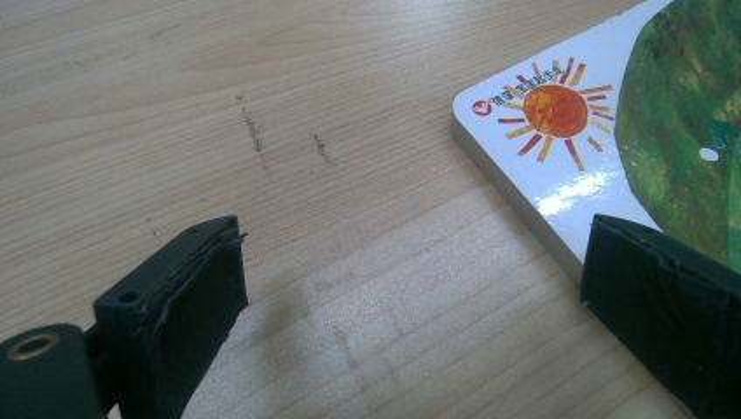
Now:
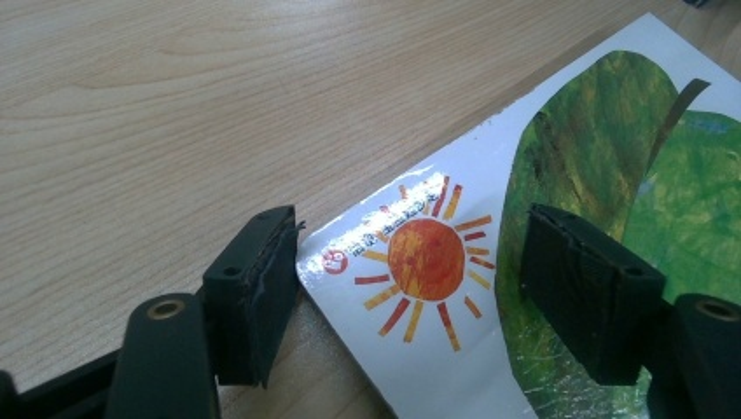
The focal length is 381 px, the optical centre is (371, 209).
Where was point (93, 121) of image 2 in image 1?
[400, 19]
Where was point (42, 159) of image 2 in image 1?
[372, 39]
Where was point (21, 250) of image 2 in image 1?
[368, 89]
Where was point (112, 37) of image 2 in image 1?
out of view
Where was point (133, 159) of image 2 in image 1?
[431, 42]
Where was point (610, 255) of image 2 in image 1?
on the gripper
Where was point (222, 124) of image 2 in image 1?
[490, 25]
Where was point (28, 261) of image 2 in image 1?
[373, 95]
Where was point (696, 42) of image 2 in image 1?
out of view
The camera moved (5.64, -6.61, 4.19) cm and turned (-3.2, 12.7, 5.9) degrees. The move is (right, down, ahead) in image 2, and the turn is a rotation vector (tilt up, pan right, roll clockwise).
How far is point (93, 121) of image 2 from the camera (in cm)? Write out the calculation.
Match in image 1: (400, 19)
Lens distortion: small
Without the rotation = (400, 19) rotated by (3.2, -12.7, -5.9) degrees = (293, -9)
Disparity in x = 293 - 93 = 200 px
Pixels from centre = 293 - 371 = -78 px
Depth = (focal length * move right - pixels from centre * move ahead) / disparity = (381 * 5.64 - (-78) * 4.19) / 200 = (2148.84 - (-326.82)) / 200 = 2475.66 / 200 = 12.4 cm
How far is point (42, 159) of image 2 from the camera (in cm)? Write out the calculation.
Match in image 1: (372, 39)
Lens distortion: small
Without the rotation = (372, 39) rotated by (3.2, -12.7, -5.9) degrees = (265, 12)
Disparity in x = 265 - 42 = 223 px
Pixels from centre = 265 - 371 = -106 px
Depth = (focal length * move right - pixels from centre * move ahead) / disparity = (381 * 5.64 - (-106) * 4.19) / 223 = (2148.84 - (-444.14)) / 223 = 2592.98 / 223 = 11.6 cm
